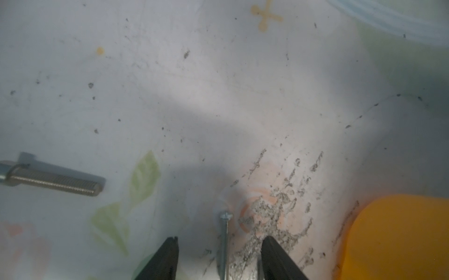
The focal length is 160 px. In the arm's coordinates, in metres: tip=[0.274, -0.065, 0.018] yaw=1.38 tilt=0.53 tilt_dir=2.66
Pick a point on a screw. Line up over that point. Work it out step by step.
Screw: at (226, 215)
Spot straight below the gripper: (217, 232)
Gap right in the picture ≈ 0.006 m
Gap up in the picture ≈ 0.009 m
Picture right, in the arm's axes = (cos(yaw), sin(yaw)) = (cos(1.38), sin(1.38)) = (0.190, 0.982)
Picture up, in the arm's axes = (-sin(yaw), cos(yaw)) = (-0.982, 0.190)
Move = gap right × picture right + gap up × picture up = 0.006 × (0.190, 0.982) + 0.009 × (-0.982, 0.190) = (-0.008, 0.008) m
New position = tip + move = (0.274, -0.065) + (-0.008, 0.008) = (0.266, -0.057) m
Length of the move = √((-0.008)² + 0.008²) = 0.011 m
Lined up before moving (within 0.02 m)? 0.011 < 0.02, so yes
